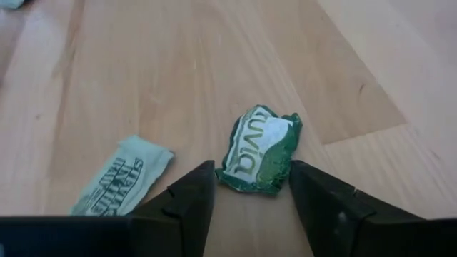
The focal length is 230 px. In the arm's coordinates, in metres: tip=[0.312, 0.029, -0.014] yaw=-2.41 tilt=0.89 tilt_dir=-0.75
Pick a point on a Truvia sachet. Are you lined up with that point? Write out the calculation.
Truvia sachet: pixel (258, 151)
Going straight down, the gripper lands at: (252, 169)
Error right in the picture ≈ 0.004 m
Error up in the picture ≈ 0.009 m
Picture right, in the arm's axes = (cos(yaw), sin(yaw)) = (cos(-2.41), sin(-2.41)) = (-0.744, -0.668)
Picture up, in the arm's axes = (-sin(yaw), cos(yaw)) = (0.668, -0.744)
Move = error right · picture right + error up · picture up = 0.004 · (-0.744, -0.668) + 0.009 · (0.668, -0.744) = (0.003, -0.009) m
Goal = tip + move = (0.312, 0.029) + (0.003, -0.009) = (0.315, 0.020) m
Length of the move = √(0.003² + (-0.009)²) = 0.009 m
Lined up (within 0.02 m)? 0.009 < 0.02, so yes
